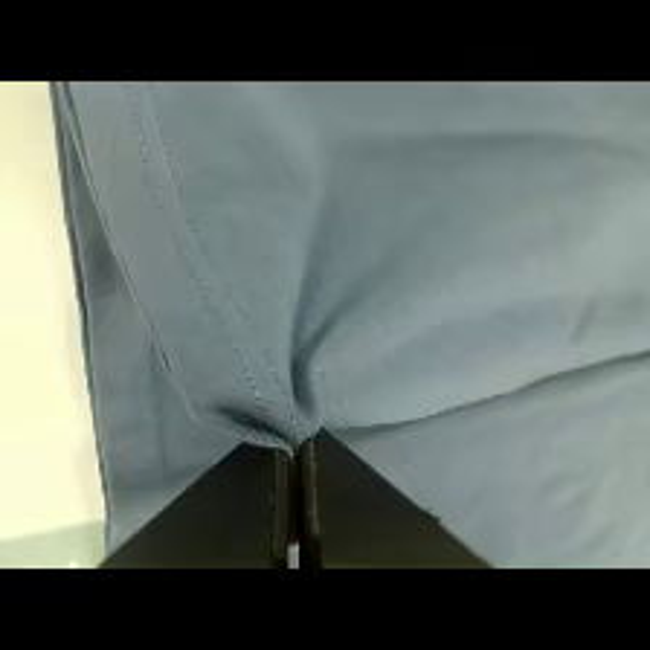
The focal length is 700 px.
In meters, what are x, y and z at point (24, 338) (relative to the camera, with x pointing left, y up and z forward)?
(0.084, -0.001, 0.209)

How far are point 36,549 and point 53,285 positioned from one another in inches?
3.59

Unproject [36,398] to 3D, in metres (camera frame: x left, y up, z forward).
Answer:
(0.083, -0.020, 0.217)

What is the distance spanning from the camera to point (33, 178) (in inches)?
7.64

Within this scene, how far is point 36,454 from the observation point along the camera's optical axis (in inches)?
8.78

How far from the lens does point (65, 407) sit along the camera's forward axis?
0.728 feet

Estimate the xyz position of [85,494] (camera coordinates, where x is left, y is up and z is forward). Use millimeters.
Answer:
(73, -53, 234)

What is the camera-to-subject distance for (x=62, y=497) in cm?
23.2

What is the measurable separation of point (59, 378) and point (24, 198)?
5.7cm

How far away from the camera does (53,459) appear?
0.742 ft

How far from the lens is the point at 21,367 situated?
21.2 cm

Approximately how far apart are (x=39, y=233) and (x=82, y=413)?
60 mm

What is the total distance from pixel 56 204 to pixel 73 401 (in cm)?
6.3

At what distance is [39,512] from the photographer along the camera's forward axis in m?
0.230

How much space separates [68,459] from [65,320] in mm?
48

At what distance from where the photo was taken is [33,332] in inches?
8.26

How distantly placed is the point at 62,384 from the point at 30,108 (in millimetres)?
83

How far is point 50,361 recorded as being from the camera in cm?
21.5
